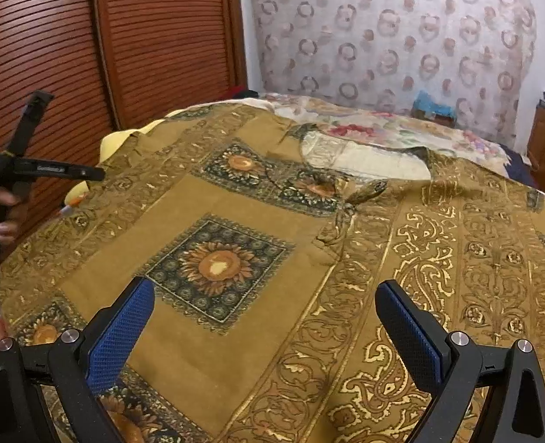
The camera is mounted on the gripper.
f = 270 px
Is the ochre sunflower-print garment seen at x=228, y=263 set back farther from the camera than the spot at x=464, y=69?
no
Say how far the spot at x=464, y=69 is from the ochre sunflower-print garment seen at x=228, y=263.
approximately 83.1 inches
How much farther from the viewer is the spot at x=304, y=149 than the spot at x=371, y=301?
approximately 7.4 inches
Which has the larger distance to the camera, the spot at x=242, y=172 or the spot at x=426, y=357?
the spot at x=242, y=172
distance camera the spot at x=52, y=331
approximately 6.2 inches
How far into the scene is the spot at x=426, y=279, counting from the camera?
approximately 7.4 inches
